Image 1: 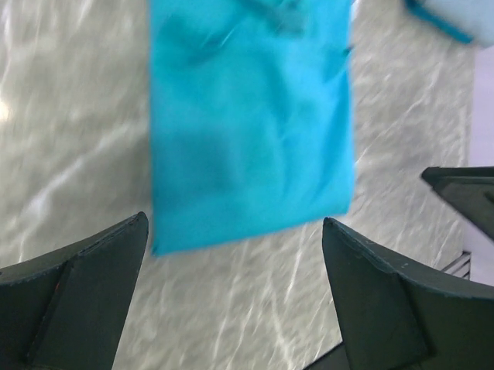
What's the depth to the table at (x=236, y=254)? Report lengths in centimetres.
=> The camera sees the table at (x=236, y=254) at a depth of 29.7 cm.
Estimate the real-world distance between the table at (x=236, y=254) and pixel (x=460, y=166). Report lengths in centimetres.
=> Straight-line distance, the table at (x=236, y=254) to pixel (x=460, y=166): 52.4 cm.
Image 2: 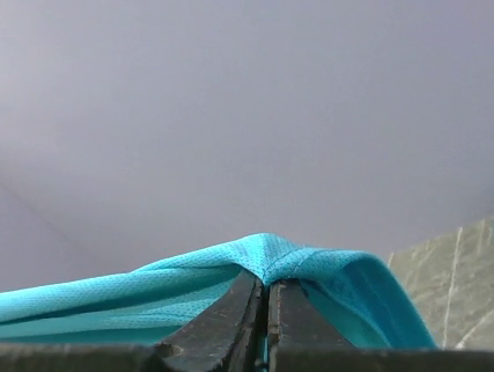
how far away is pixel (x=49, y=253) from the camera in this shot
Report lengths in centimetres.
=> Pixel (x=49, y=253) appears at a camera distance of 111.0 cm.
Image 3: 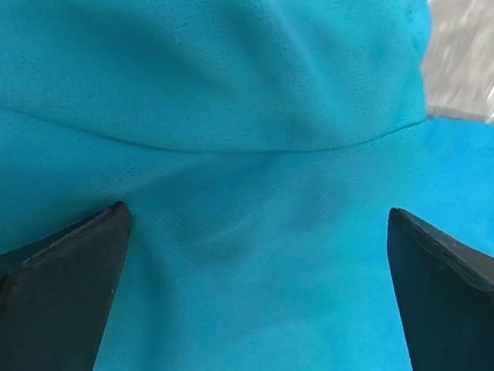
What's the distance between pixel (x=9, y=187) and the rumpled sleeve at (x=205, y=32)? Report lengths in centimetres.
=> The estimated distance from the rumpled sleeve at (x=205, y=32) to pixel (x=9, y=187) is 7.3 cm.
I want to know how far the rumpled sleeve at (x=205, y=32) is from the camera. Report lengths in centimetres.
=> The rumpled sleeve at (x=205, y=32) appears at a camera distance of 13.8 cm.
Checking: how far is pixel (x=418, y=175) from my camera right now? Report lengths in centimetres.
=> Pixel (x=418, y=175) is at a depth of 21.5 cm.
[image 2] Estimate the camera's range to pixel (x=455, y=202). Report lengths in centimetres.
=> Seen from the camera, pixel (x=455, y=202) lies at a depth of 84.1 cm.
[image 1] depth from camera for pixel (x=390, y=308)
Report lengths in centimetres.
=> From the look of it, pixel (x=390, y=308) is 7.9 cm from the camera.
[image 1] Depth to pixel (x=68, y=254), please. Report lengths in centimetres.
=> The camera is separated from pixel (x=68, y=254) by 9.3 cm.
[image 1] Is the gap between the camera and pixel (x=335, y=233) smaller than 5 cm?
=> No
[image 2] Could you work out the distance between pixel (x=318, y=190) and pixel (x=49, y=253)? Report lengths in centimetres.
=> As the crow flies, pixel (x=318, y=190) to pixel (x=49, y=253) is 66.3 cm.
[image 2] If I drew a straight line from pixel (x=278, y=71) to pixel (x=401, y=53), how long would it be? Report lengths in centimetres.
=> The real-world distance between pixel (x=278, y=71) and pixel (x=401, y=53) is approximately 20.3 cm.
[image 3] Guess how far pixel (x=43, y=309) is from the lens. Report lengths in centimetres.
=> The z-distance from the camera to pixel (x=43, y=309) is 10.1 cm.
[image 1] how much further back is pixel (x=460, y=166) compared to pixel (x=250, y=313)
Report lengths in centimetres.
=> The depth gap between pixel (x=250, y=313) and the farther pixel (x=460, y=166) is 26.7 cm.
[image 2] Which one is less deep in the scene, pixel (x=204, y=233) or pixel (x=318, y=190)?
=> Between pixel (x=204, y=233) and pixel (x=318, y=190), the one closer to the camera is pixel (x=318, y=190).
